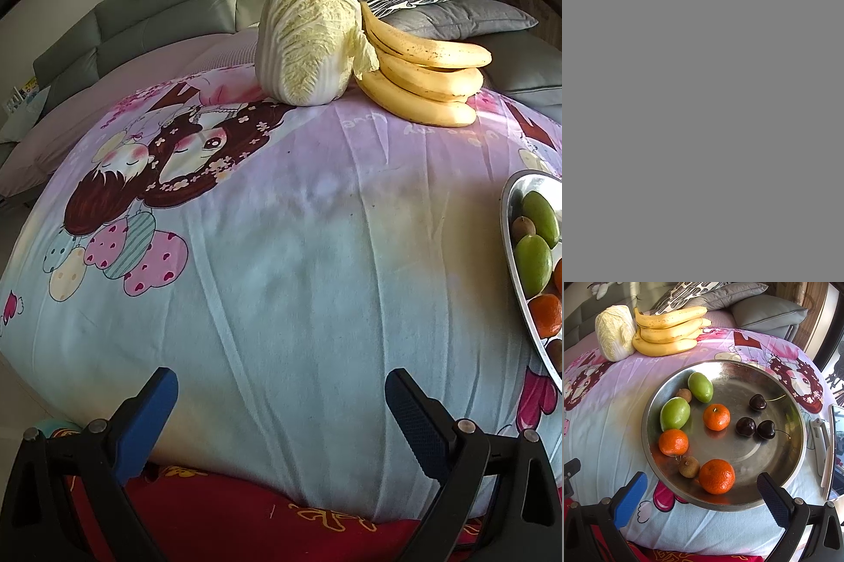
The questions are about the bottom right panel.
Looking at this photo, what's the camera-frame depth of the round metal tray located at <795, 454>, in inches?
5.7
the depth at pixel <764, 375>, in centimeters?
20.9
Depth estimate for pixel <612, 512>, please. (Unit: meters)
0.048
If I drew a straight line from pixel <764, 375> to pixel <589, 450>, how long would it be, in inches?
13.4
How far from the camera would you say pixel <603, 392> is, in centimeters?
23.7
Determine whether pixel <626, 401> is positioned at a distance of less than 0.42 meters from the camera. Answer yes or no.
Yes.
